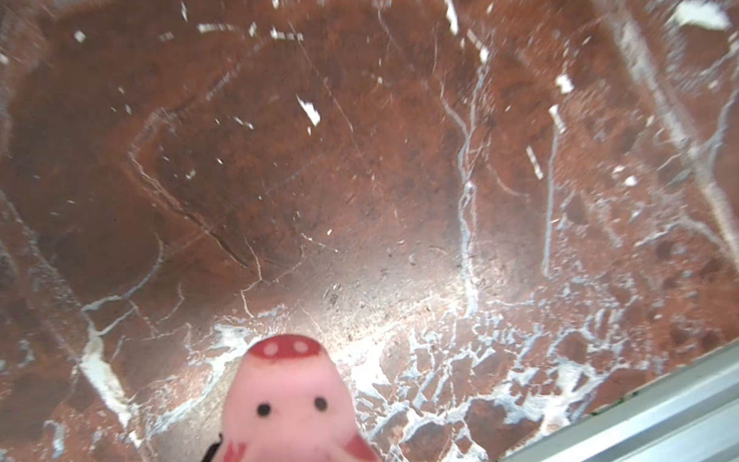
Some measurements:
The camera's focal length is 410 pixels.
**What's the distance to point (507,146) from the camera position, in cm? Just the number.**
20.2

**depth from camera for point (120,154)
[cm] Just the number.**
15.5

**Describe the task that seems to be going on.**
Unclear, possibly handling a pink toy

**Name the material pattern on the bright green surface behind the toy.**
The surface is reddish-brown, with white veins

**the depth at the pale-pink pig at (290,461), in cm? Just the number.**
7.7

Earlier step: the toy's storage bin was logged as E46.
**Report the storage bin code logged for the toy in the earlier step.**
The toy's storage bin was logged as E46.

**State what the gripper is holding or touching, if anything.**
No gripper fingers are clearly visible, so I can't tell whether it is holding or touching anything.

